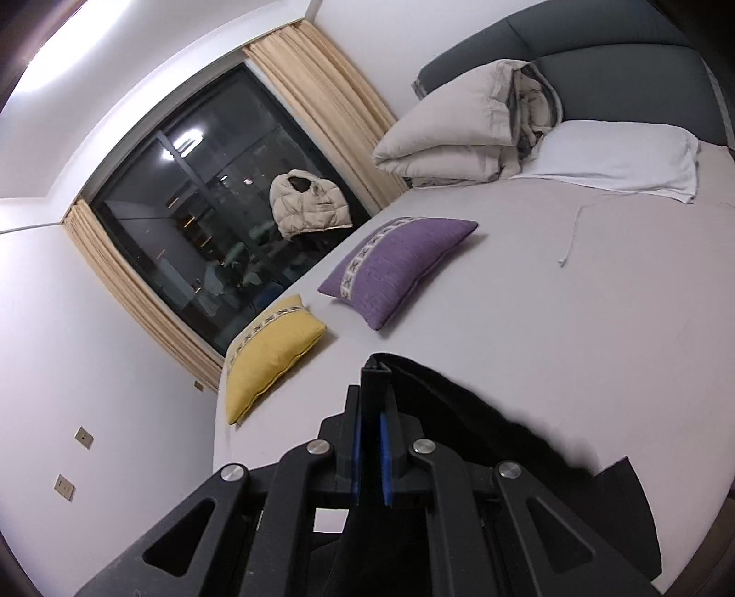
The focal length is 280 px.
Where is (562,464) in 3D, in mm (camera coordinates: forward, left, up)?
(236, -228, -175)

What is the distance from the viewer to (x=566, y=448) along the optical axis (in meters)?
0.254

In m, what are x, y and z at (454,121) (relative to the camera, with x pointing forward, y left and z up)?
(0.853, -0.331, 0.735)

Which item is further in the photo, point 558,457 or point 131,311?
point 131,311

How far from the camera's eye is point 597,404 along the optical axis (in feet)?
0.863

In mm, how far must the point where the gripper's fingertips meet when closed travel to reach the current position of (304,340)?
614

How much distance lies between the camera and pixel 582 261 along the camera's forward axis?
423 millimetres

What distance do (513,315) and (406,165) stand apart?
109.1 cm

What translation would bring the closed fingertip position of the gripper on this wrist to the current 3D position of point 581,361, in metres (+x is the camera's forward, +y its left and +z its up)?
(0.189, -0.310, -0.030)

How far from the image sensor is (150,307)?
1701mm

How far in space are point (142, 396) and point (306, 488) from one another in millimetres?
1897

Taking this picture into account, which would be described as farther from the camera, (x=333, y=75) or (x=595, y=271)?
(x=333, y=75)

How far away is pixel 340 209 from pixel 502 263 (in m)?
1.577

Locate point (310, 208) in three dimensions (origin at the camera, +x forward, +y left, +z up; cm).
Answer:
(190.6, 40.7, 76.3)

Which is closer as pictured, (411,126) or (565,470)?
(565,470)

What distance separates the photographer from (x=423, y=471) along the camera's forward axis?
0.071m

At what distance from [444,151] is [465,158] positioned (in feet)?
0.368

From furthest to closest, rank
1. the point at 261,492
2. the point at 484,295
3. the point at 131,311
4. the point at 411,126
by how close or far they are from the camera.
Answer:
the point at 131,311
the point at 411,126
the point at 484,295
the point at 261,492

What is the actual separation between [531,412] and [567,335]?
0.144 meters

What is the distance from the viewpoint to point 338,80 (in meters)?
1.798

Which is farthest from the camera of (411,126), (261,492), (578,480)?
(411,126)

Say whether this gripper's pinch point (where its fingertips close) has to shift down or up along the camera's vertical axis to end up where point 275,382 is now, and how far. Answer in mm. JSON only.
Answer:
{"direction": "down", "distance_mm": 159}

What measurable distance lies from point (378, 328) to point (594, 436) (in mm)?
485

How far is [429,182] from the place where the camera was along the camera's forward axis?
49.92 inches

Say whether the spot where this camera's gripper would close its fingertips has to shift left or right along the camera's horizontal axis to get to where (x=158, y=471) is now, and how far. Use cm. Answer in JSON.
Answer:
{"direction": "left", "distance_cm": 111.7}

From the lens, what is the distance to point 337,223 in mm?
1947

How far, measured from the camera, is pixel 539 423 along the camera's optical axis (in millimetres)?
302
